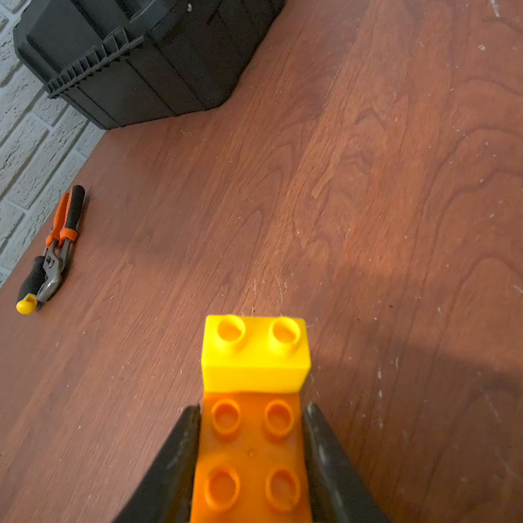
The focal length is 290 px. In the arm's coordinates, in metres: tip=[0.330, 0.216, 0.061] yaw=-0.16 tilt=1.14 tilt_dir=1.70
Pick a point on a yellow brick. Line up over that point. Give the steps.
Yellow brick: at (255, 353)
Where the gripper would land: (255, 424)
Offset right in the picture ≈ 0.011 m
Offset up in the picture ≈ 0.015 m
Picture right, in the arm's axes = (cos(yaw), sin(yaw)) = (cos(-0.16), sin(-0.16)) = (0.987, -0.159)
Picture up, in the arm's axes = (-sin(yaw), cos(yaw)) = (0.159, 0.987)
Move = offset right × picture right + offset up × picture up = 0.011 × (0.987, -0.159) + 0.015 × (0.159, 0.987) = (0.013, 0.013) m
Goal = tip + move = (0.330, 0.216) + (0.013, 0.013) = (0.343, 0.229) m
Length of the move = √(0.013² + 0.013²) = 0.018 m
Lined up before the move (within 0.02 m)? 0.018 < 0.02, so yes
